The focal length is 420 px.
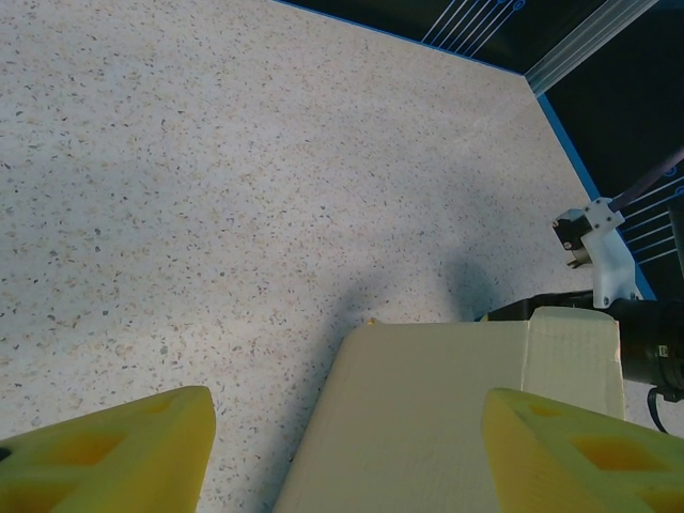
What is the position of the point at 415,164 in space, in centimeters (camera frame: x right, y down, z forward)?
(7.9, -9.9, 44.9)

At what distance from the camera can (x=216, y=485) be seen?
0.23 meters

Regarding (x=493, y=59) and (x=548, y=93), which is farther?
(x=548, y=93)

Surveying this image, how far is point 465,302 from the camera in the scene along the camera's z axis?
398 mm

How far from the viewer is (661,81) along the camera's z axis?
2.026 feet

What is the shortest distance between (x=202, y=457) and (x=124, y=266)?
0.20 m

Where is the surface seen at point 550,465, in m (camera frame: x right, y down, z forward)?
(0.032, 0.032, 0.063)

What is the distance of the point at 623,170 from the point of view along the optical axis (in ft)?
2.18

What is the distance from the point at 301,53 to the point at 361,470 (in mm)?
389

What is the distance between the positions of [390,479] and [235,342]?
0.416 feet

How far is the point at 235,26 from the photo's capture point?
39.5cm

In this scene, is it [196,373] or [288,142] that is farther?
[288,142]

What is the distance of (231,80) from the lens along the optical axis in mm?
362

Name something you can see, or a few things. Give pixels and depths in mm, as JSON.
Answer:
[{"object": "paper box", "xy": [449, 417], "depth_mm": 206}]

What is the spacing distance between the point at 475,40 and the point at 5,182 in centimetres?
62.5

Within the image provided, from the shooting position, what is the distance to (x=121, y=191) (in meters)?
0.27

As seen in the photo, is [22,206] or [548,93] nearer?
[22,206]

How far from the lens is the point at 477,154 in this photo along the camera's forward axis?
1.718 feet
